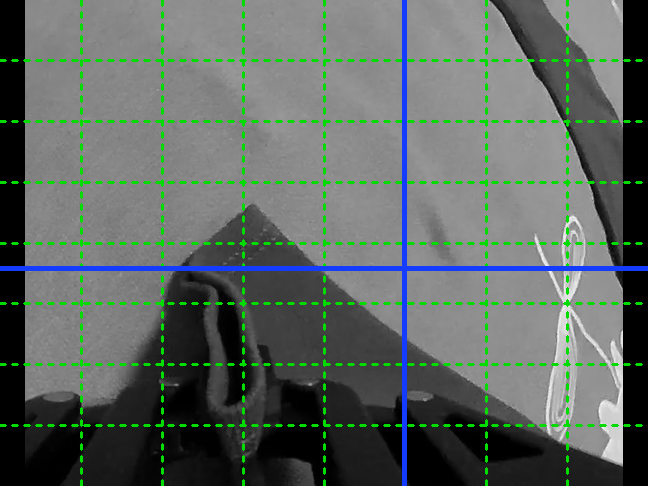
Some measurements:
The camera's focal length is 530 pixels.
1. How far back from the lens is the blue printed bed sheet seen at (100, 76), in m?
0.159 m.
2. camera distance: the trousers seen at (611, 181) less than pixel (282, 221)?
No.
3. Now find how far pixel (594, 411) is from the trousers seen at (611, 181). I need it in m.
0.185 m.
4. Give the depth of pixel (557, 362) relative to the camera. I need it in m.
0.266 m.
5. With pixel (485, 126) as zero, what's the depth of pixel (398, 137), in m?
-0.047 m.
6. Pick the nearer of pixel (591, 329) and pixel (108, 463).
Pixel (108, 463).
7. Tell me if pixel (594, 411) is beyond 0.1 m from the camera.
Yes.
